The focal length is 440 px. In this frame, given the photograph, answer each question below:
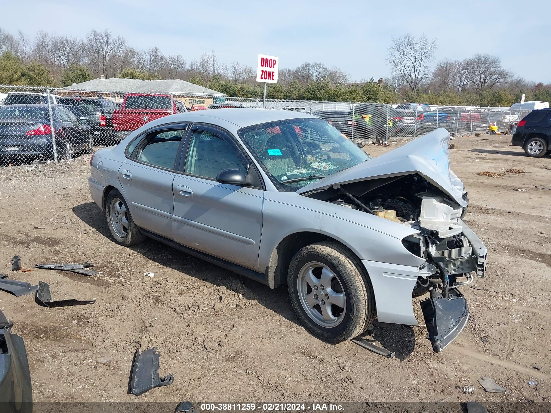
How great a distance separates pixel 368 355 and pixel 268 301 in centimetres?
116

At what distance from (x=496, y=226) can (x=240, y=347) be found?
491cm

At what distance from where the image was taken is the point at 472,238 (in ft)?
12.1

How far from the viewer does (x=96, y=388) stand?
2.93 m

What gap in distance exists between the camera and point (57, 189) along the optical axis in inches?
354

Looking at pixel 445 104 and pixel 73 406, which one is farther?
pixel 445 104

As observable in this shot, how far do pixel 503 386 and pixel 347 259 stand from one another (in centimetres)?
135

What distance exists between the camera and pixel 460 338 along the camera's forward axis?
11.9 feet

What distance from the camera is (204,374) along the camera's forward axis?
3131 mm

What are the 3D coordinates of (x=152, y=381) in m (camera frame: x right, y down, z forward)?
(-0.84, 1.19, 3.00)

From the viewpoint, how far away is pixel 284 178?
3.96 m

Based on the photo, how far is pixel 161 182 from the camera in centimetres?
470

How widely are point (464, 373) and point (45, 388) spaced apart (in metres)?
2.87

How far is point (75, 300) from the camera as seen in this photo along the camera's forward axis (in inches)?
160

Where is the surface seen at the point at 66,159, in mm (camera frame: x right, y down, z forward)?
(-5724, -1293, 12094)

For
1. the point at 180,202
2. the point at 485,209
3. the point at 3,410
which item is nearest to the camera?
the point at 3,410

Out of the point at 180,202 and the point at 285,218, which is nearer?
the point at 285,218

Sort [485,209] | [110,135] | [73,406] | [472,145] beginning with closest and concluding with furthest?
[73,406], [485,209], [110,135], [472,145]

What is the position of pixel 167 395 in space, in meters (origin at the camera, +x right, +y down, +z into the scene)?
(-0.71, 1.24, 2.90)

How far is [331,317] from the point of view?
3.47 m

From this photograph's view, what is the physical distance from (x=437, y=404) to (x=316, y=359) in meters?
0.88

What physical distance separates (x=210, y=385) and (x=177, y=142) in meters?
2.69
